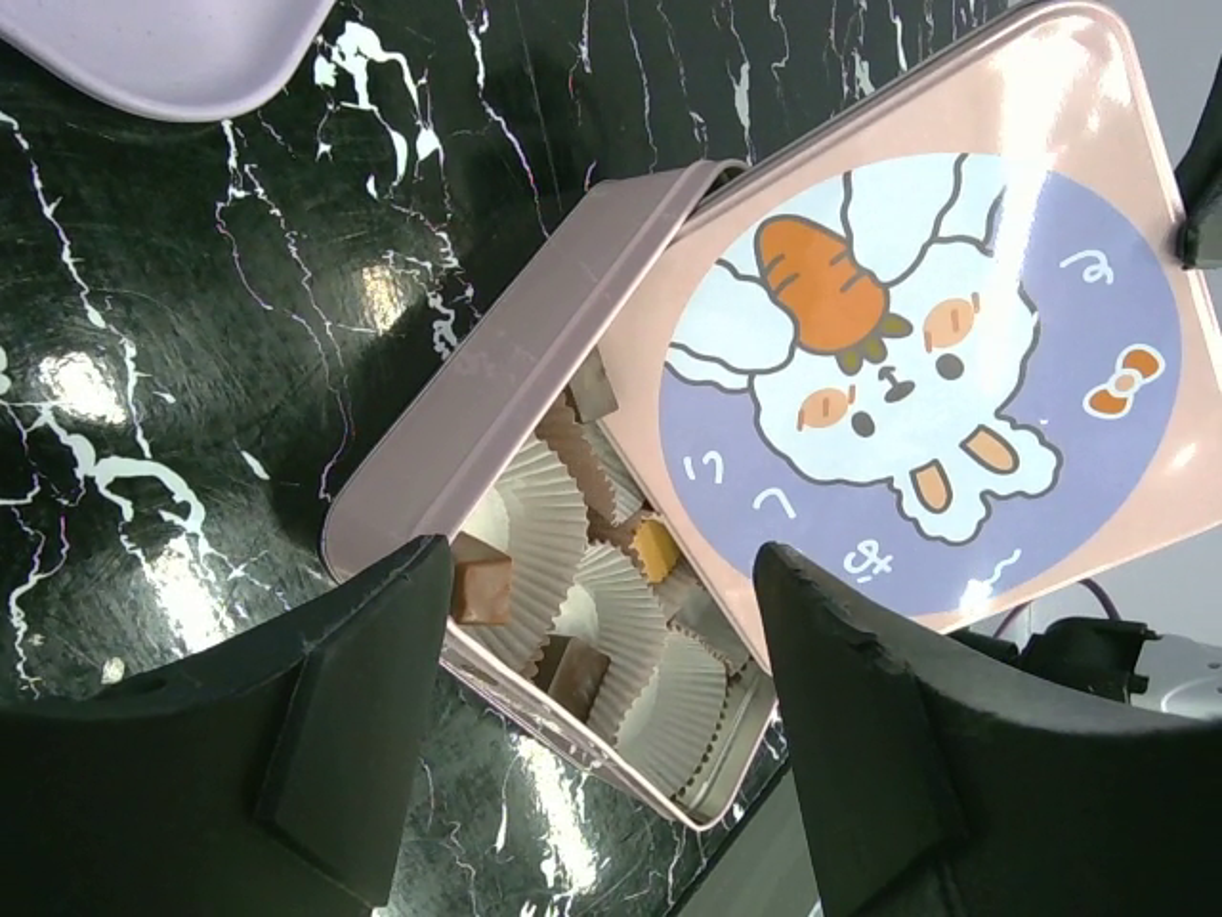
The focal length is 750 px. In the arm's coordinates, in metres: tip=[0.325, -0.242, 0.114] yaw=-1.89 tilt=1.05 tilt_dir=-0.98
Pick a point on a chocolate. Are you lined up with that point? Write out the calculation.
Chocolate: at (482, 568)
Going straight down, the gripper lands at: (349, 502)
Offset right in the image ~ 0.006 m
Offset up in the image ~ -0.011 m
Image right, in the arm's axes = (cos(yaw), sin(yaw)) = (cos(-1.89), sin(-1.89)) = (-0.314, -0.949)
Image up, in the arm's axes = (-sin(yaw), cos(yaw)) = (0.949, -0.314)
Move = offset right * image right + offset up * image up = 0.006 * (-0.314, -0.949) + (-0.011) * (0.949, -0.314) = (-0.012, -0.002) m
Target = tip + move = (0.325, -0.242) + (-0.012, -0.002) = (0.313, -0.244) m
Distance to move = sqrt((-0.012)**2 + (-0.002)**2) = 0.012 m
Lined up (within 0.02 m)? 0.012 < 0.02, so yes
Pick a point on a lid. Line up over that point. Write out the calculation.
Lid: at (930, 333)
Going straight down, the gripper lands at: (349, 502)
Offset right in the image ~ 0.132 m
Offset up in the image ~ 0.052 m
Image right, in the arm's axes = (cos(yaw), sin(yaw)) = (cos(-1.89), sin(-1.89)) = (-0.314, -0.949)
Image up, in the arm's axes = (-sin(yaw), cos(yaw)) = (0.949, -0.314)
Move = offset right * image right + offset up * image up = 0.132 * (-0.314, -0.949) + 0.052 * (0.949, -0.314) = (0.008, -0.142) m
Target = tip + move = (0.325, -0.242) + (0.008, -0.142) = (0.333, -0.384) m
Distance to move = sqrt(0.008**2 + (-0.142)**2) = 0.142 m
Lined up before moving (within 0.02 m)? 0.142 >= 0.02, so no
